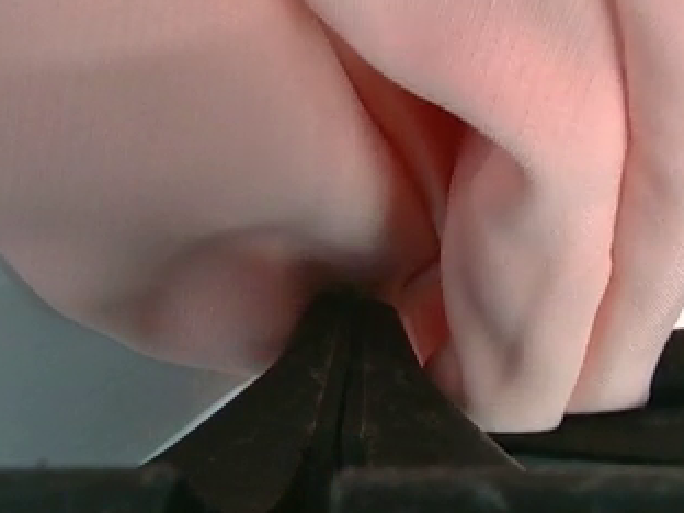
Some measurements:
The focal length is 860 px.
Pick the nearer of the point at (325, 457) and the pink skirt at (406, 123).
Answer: The point at (325, 457).
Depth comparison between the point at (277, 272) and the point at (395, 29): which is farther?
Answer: The point at (277, 272).
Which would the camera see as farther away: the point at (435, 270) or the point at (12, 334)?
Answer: The point at (435, 270).
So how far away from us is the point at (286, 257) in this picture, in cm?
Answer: Approx. 11.5 cm.
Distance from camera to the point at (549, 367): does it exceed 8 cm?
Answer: Yep.
